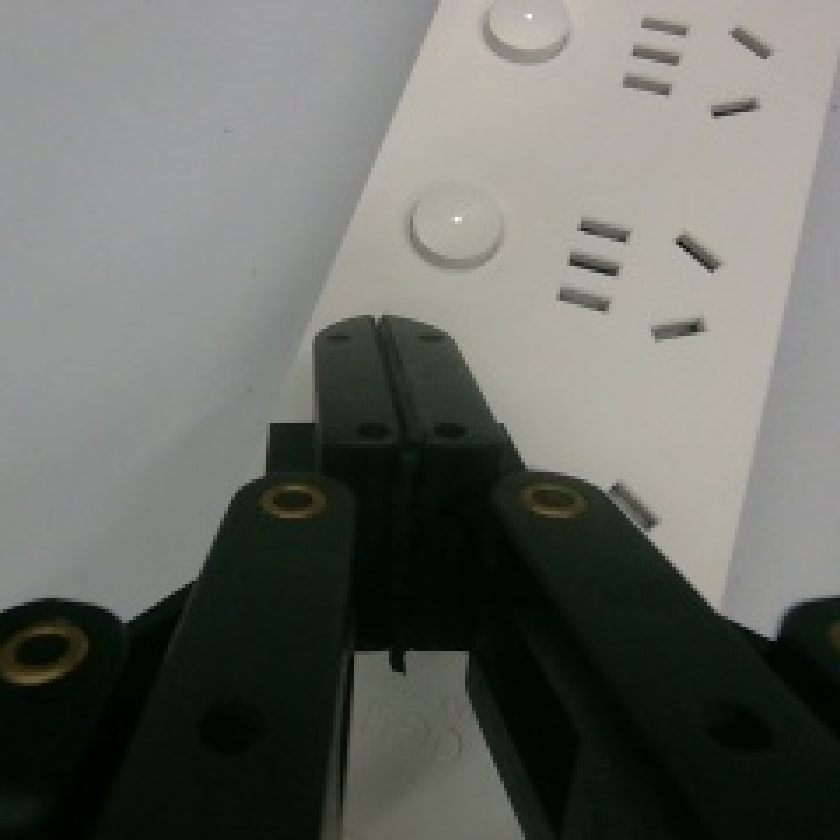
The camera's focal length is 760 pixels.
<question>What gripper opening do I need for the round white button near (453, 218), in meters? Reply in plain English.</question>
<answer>The round white button near (453, 218) has a width of 0.015 m.</answer>
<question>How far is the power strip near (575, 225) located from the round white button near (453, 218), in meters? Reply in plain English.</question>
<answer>The Euclidean distance from the power strip near (575, 225) to the round white button near (453, 218) measures 0.020 m.</answer>
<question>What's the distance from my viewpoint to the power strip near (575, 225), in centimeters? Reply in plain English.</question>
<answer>Measured from the camera, the power strip near (575, 225) is 12.4 cm away.</answer>
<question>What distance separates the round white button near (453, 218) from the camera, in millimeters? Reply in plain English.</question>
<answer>In this image, the depth of the round white button near (453, 218) is roughly 125 mm.</answer>
